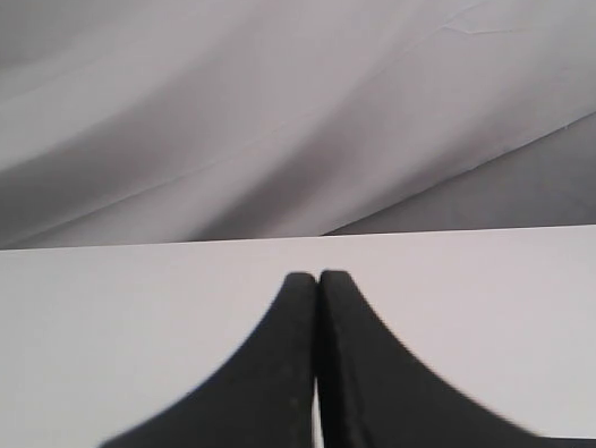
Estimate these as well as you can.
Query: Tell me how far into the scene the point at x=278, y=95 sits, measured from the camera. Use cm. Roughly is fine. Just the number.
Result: 67
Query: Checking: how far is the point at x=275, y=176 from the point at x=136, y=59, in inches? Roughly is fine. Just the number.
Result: 9
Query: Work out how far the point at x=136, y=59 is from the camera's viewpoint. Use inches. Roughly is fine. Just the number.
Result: 27
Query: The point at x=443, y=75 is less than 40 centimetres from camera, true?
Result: nope
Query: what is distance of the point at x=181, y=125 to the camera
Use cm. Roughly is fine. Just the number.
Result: 71
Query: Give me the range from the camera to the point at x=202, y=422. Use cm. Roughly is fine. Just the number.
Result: 6
